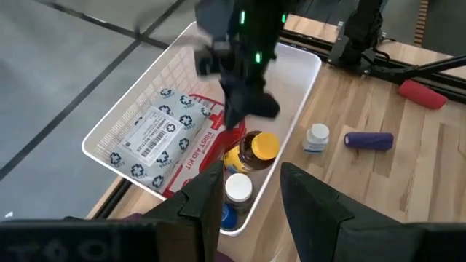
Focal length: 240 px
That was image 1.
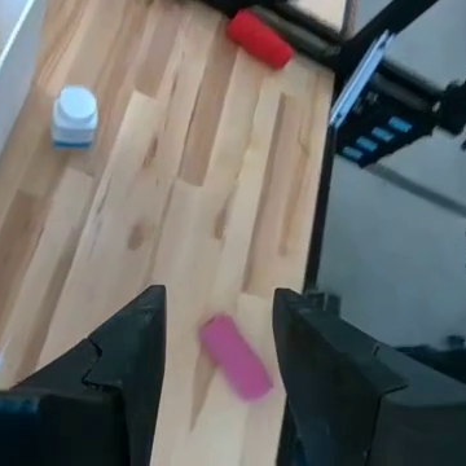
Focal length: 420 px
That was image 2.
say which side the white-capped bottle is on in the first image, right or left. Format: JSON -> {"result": "right"}
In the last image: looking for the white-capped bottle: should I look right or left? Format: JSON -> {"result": "left"}
